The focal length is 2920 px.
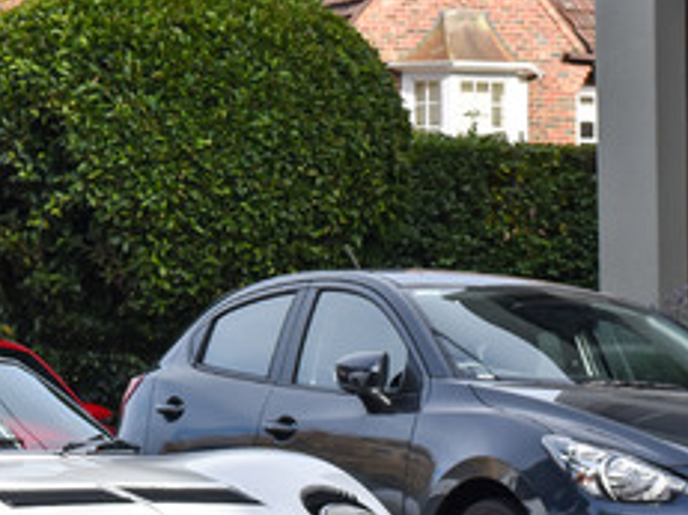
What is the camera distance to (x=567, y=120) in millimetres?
40200

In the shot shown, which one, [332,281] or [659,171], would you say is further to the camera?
[659,171]

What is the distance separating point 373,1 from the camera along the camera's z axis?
38.8 meters

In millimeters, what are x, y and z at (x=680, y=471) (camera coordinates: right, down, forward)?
(1215, 776, 10702)

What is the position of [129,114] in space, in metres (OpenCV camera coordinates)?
(-1.46, -0.98, 19.93)

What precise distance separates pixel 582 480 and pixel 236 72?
9.85 m

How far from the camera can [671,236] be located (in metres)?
18.9

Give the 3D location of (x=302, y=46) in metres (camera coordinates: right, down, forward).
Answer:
(-0.29, -1.49, 20.62)

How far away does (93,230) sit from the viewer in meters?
20.2

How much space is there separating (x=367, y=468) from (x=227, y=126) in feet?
28.3

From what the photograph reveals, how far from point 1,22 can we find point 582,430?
10871 millimetres

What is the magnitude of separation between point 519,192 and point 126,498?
13609 millimetres

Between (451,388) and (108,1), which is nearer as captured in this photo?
(451,388)

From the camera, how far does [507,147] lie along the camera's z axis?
23.0m

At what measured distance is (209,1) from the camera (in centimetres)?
2052

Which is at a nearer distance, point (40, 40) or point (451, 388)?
point (451, 388)

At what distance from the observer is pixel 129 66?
20.1 m

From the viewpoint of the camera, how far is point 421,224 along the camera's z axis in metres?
22.4

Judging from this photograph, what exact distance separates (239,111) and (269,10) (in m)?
0.87

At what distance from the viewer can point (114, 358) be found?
20.9 m

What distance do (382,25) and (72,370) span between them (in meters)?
18.3
